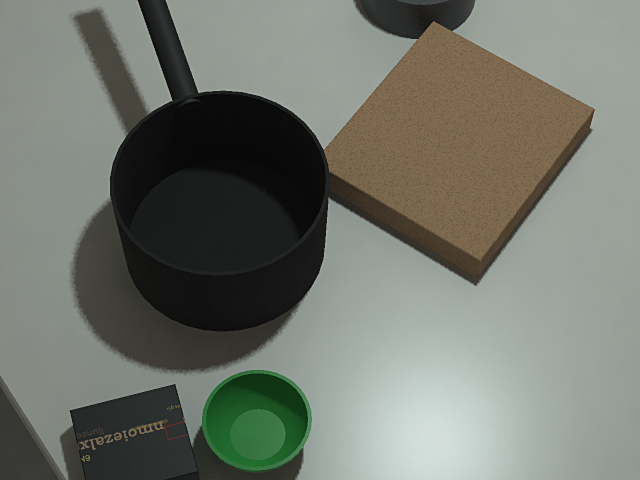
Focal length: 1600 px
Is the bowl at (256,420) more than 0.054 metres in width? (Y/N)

Y

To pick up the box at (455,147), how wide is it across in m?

0.17

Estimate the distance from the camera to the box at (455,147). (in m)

1.33

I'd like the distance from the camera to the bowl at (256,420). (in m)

1.23

